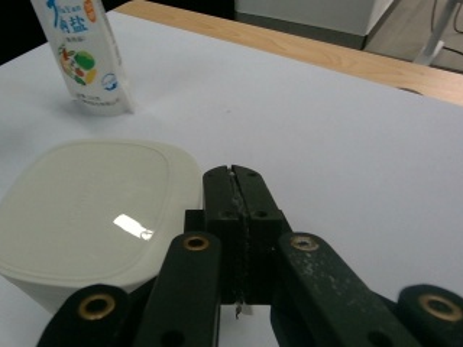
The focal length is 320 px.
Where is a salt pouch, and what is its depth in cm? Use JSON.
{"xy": [73, 19], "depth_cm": 29.2}
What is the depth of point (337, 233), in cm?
23.6
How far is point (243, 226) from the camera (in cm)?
8.0
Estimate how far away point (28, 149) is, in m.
0.336
